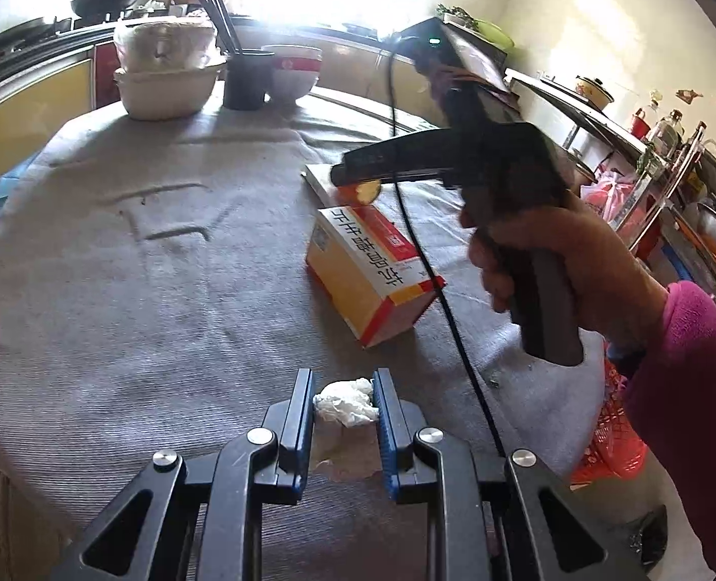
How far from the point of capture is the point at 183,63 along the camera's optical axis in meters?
0.29

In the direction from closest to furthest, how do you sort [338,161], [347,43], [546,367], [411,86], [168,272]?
[168,272] < [546,367] < [338,161] < [347,43] < [411,86]

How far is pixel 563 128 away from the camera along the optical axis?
1.11m

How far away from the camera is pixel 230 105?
41.6cm

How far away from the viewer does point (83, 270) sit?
0.16m

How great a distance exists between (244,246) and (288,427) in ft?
0.55

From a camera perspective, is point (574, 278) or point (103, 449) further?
point (574, 278)

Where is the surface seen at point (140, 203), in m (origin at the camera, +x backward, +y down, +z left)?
(-0.217, -0.079, 0.191)

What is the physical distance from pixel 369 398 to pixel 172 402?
10.3cm

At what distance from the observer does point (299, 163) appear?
1.090 feet

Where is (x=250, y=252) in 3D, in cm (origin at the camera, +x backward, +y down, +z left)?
(-21.8, -2.8, 7.8)

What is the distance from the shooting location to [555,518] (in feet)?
0.15

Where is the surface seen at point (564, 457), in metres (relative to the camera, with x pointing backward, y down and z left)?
(-0.178, 0.128, -0.165)

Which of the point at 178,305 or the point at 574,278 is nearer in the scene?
the point at 574,278

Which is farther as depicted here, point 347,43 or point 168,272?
point 347,43

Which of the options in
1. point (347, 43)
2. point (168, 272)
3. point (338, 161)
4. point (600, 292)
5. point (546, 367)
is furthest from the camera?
point (347, 43)

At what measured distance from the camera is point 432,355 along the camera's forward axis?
0.21 meters

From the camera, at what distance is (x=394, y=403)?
98mm

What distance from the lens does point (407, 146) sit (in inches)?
5.94

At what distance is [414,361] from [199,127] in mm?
398

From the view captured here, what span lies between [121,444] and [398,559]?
15.0 centimetres

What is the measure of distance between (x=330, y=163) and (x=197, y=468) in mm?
354

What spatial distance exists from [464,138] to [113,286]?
0.753ft
